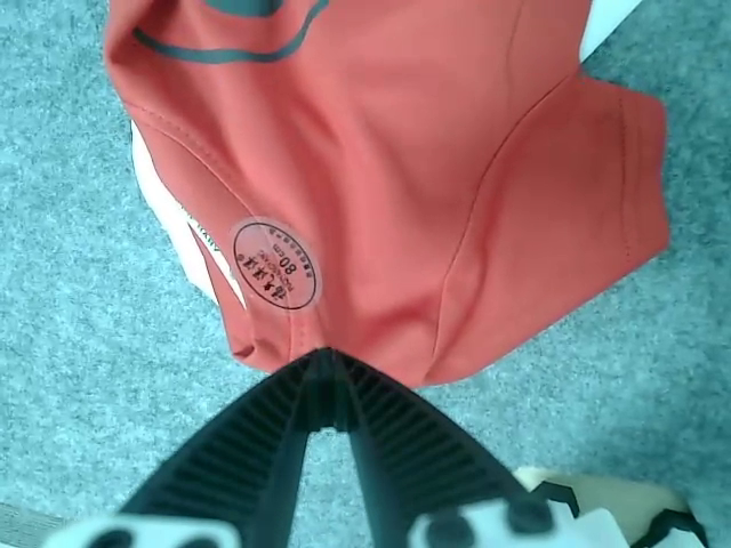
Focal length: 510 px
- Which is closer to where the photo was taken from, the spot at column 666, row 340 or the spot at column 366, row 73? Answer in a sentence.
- Of the spot at column 666, row 340 and the spot at column 366, row 73, nearest the camera position is the spot at column 366, row 73.
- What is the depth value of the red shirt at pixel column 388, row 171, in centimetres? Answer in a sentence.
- The distance between the camera and the red shirt at pixel column 388, row 171 comes out to 18.2 cm.
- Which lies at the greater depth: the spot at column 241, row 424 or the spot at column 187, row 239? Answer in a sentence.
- When the spot at column 241, row 424 and the spot at column 187, row 239 are compared by camera distance, the farther is the spot at column 187, row 239.
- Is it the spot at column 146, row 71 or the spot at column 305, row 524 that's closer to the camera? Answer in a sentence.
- Of the spot at column 305, row 524 and the spot at column 146, row 71, the one nearer the lens is the spot at column 146, row 71.
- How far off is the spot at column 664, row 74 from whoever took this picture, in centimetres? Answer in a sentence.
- The spot at column 664, row 74 sits 19.5 cm from the camera.
